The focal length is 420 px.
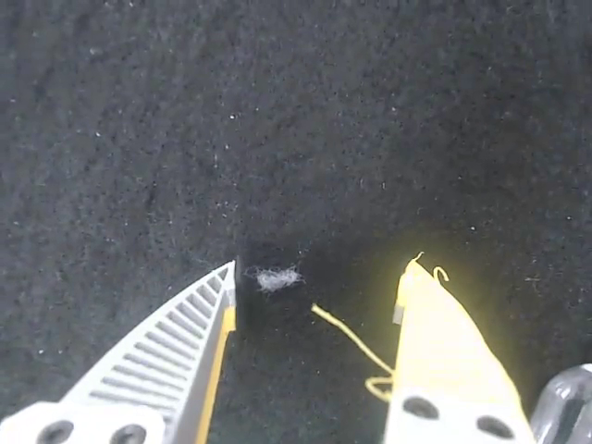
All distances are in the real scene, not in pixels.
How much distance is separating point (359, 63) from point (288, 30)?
0.024 meters

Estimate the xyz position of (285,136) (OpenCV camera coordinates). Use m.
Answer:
(0.000, -0.025, 0.133)

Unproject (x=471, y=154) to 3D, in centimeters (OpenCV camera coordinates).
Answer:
(6.1, -2.1, 13.9)

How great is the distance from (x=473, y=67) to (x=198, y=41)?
8.7cm

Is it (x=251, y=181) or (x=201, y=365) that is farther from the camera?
(x=251, y=181)

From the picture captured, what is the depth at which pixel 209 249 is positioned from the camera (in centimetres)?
13.4

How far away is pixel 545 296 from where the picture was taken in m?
0.146

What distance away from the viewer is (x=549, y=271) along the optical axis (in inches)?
5.73

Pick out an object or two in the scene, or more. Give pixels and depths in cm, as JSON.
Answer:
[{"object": "bottle", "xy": [566, 407], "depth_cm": 14.3}]

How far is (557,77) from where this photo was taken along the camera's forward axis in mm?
138

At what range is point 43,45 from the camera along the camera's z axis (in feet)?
0.410

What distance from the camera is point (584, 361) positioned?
0.150 m

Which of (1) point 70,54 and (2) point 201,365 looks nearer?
(2) point 201,365

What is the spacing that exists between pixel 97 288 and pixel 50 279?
0.014 metres

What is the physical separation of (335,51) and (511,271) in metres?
0.094

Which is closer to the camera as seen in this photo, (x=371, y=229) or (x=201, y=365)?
(x=201, y=365)

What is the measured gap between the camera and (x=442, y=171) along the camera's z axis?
0.138 meters

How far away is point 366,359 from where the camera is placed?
0.462 ft
